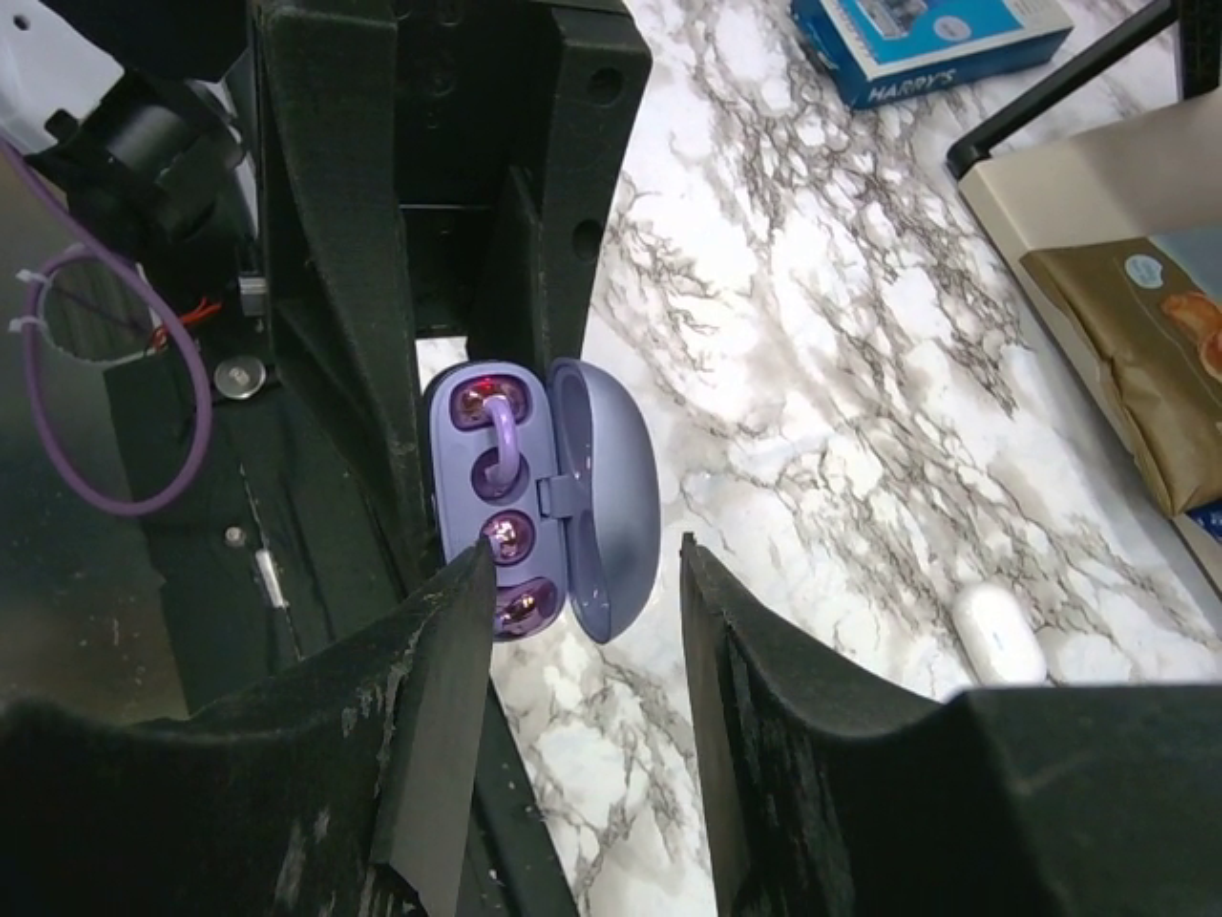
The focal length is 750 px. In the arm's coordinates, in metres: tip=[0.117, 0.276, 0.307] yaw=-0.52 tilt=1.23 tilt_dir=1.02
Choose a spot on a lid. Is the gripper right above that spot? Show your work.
Lid: at (604, 491)
Spot straight below the gripper: (583, 571)
Offset right in the image: about 0.004 m
Offset up in the image: about 0.014 m
Image right, in the arm's axes = (cos(yaw), sin(yaw)) = (cos(-0.52), sin(-0.52)) = (0.868, -0.497)
Image up, in the arm's axes = (-sin(yaw), cos(yaw)) = (0.497, 0.868)
Move = offset right * image right + offset up * image up = 0.004 * (0.868, -0.497) + 0.014 * (0.497, 0.868) = (0.010, 0.010) m
New position = tip + move = (0.117, 0.276) + (0.010, 0.010) = (0.127, 0.286) m
Distance to move = sqrt(0.010^2 + 0.010^2) = 0.014 m
Lined up (within 0.02 m)? 0.014 < 0.02, so yes
